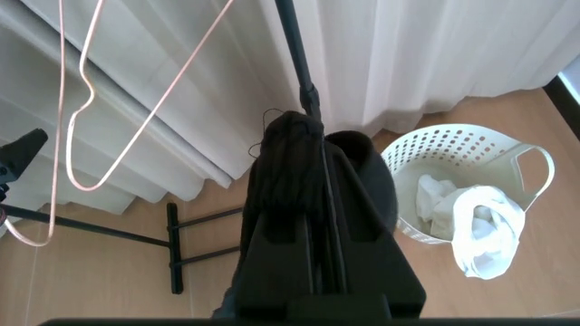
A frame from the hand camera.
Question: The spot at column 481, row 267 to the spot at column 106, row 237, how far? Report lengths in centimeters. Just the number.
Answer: 155.0

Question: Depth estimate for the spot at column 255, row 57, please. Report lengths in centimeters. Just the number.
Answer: 77.3

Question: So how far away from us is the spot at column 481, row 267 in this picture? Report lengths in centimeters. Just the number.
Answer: 81.9

